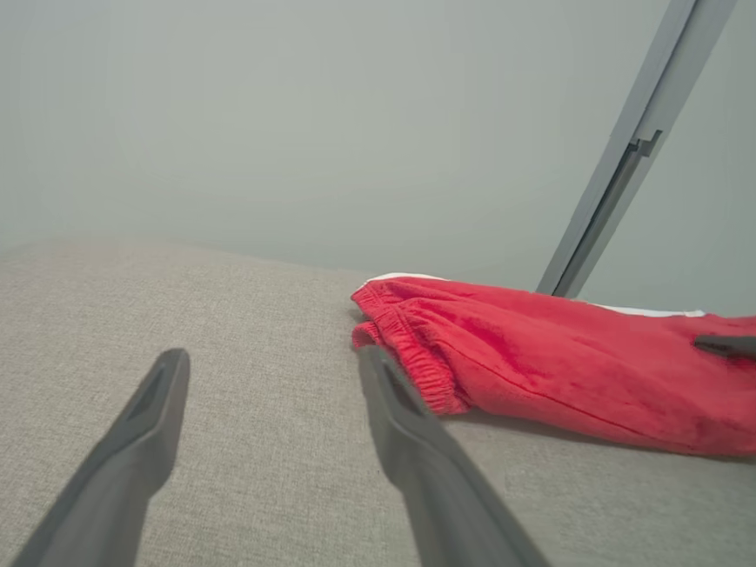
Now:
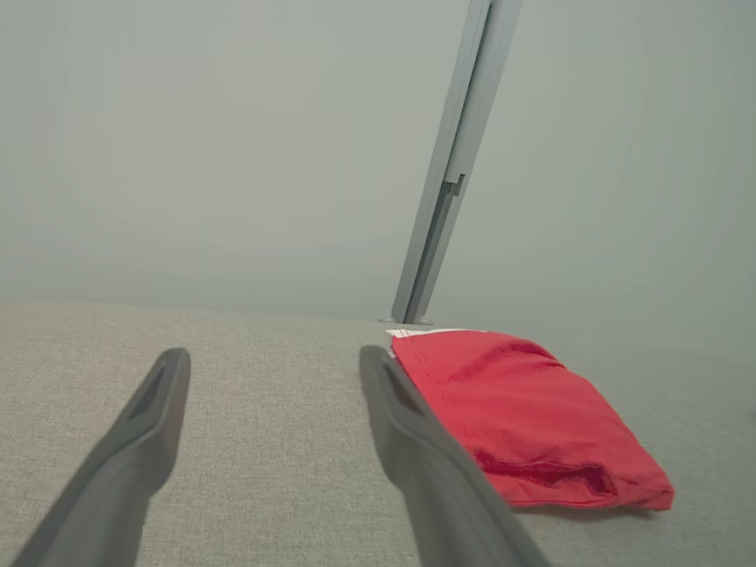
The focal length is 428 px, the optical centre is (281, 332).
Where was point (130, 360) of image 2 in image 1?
[274, 319]
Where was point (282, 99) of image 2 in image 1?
[447, 28]
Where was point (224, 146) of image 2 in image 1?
[370, 84]
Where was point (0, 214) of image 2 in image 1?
[131, 151]
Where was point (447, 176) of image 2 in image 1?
[638, 134]
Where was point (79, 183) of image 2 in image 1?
[211, 122]
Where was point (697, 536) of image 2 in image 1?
out of view
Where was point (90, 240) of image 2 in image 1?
[215, 184]
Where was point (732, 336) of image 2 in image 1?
out of view
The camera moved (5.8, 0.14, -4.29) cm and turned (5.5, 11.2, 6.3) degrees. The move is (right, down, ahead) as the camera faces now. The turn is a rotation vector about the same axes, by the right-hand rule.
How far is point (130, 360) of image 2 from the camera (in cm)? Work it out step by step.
In image 1: (274, 319)
Lens distortion: small
Without the rotation = (274, 319) rotated by (-5.5, -11.2, -6.3) degrees = (190, 366)
Shift in x = 190 - 130 = 60 px
Pixels from centre = 190 - 281 = -91 px
Depth = (focal length * move right - pixels from centre * move ahead) / shift = (428 * 5.8 - (-91) * (-4.29)) / 60 = (2482.4 - 390.39) / 60 = 2092.01 / 60 = 34.9 cm
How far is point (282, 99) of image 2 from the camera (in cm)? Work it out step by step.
In image 1: (447, 28)
Lens distortion: too large to triangulate
Depth by eye ~ 62.3 cm
